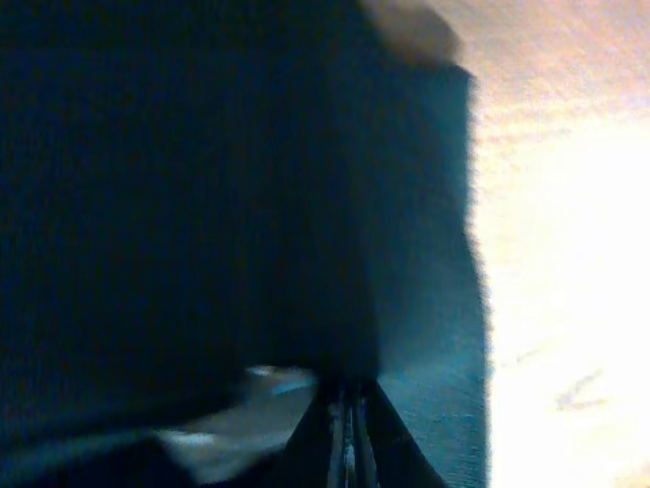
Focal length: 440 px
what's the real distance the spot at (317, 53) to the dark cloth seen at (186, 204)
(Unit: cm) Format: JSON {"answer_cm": 4.6}
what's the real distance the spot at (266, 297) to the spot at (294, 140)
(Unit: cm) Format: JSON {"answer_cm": 4.5}
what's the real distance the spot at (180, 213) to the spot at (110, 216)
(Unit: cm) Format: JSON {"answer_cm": 1.5}
